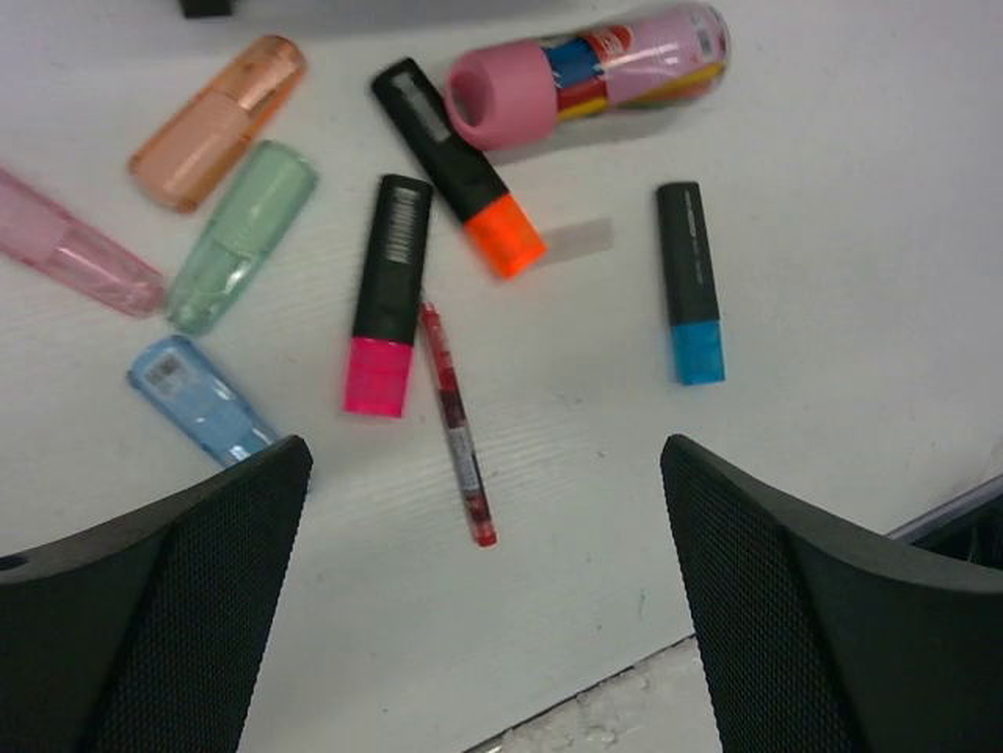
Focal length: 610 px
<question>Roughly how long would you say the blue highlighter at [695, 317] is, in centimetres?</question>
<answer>Approximately 10.4 cm</answer>
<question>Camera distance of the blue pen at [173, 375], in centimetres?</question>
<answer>Approximately 23.4 cm</answer>
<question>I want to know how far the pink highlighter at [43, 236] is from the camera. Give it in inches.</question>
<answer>Approximately 8.7 in</answer>
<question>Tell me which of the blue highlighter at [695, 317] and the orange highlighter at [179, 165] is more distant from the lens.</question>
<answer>The blue highlighter</answer>
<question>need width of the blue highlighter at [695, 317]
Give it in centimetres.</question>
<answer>Approximately 2.5 cm</answer>
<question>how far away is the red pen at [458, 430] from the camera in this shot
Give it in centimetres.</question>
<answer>Approximately 28.0 cm</answer>
